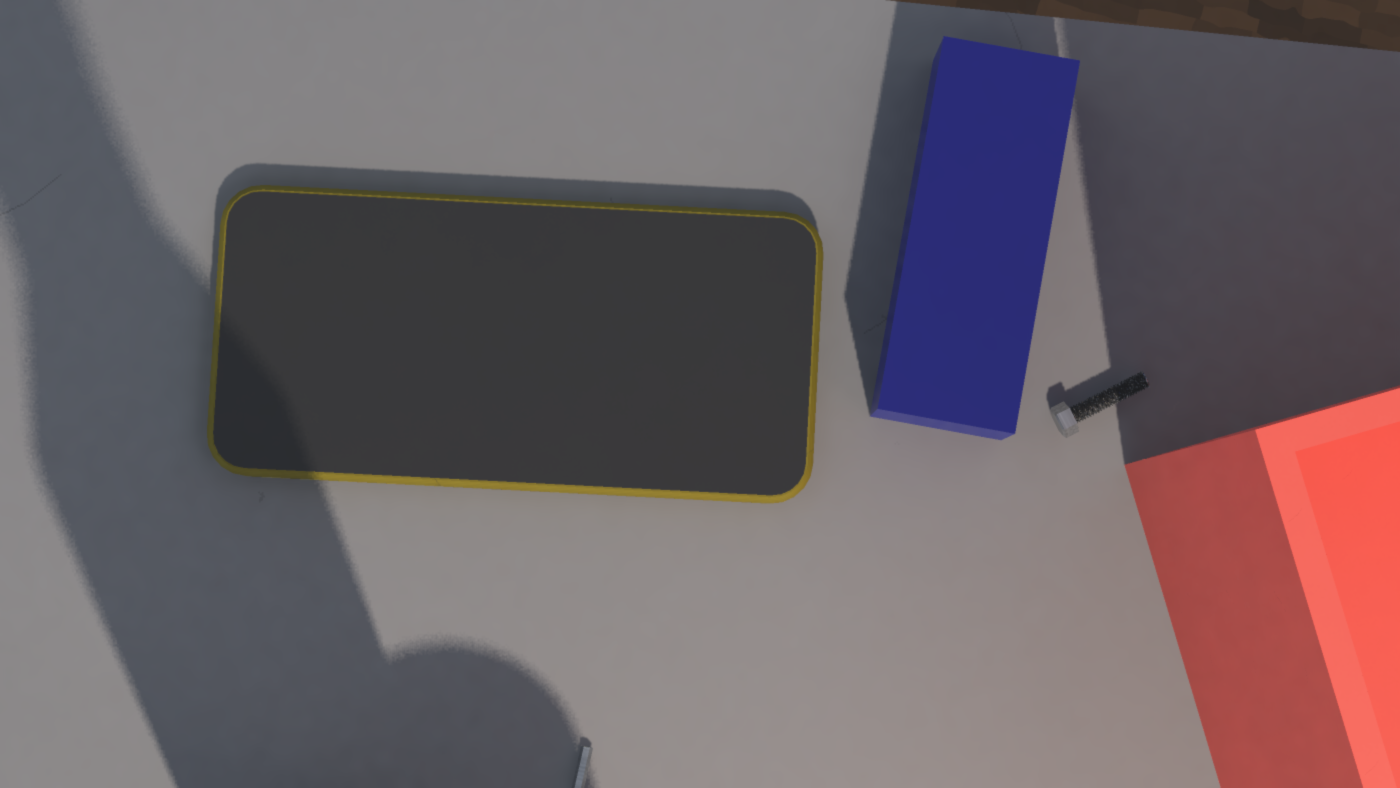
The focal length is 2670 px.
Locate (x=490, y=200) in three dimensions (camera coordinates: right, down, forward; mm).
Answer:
(-56, -52, 712)

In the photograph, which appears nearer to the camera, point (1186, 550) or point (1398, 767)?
point (1186, 550)

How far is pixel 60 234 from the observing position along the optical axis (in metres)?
0.720

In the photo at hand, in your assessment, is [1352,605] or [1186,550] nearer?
[1186,550]

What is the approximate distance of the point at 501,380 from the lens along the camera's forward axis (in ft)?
2.324

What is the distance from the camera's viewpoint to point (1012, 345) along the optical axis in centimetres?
68.5

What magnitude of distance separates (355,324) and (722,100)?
0.379 ft

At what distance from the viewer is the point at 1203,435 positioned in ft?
2.347

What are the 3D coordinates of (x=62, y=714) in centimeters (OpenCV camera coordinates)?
(-17.0, 8.5, 71.1)

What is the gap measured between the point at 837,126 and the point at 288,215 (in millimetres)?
149

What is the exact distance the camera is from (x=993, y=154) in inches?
27.09

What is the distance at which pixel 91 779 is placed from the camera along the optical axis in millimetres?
710

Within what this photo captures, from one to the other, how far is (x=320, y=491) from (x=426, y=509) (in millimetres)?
29

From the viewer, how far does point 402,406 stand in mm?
708

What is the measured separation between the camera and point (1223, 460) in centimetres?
58.5

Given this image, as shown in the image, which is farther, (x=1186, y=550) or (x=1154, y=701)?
(x=1154, y=701)

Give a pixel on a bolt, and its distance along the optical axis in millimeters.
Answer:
(1096, 404), 711 millimeters

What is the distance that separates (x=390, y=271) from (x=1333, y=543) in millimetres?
261
